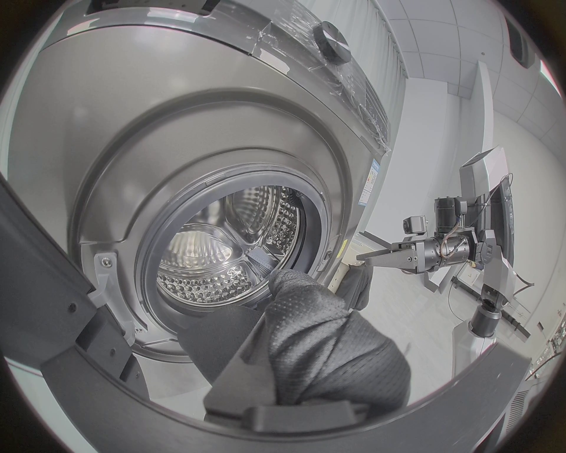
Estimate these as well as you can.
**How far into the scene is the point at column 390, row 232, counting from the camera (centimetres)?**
It's roughly 205.7 centimetres from the lens.

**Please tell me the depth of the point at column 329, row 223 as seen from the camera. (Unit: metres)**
Looks like 0.292 metres.

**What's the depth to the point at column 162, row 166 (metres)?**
0.099 metres.

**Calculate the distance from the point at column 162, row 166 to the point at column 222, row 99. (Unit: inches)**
They're about 2.9 inches apart.

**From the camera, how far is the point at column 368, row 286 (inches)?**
Looks like 25.6 inches.

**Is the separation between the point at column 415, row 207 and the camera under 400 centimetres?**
yes

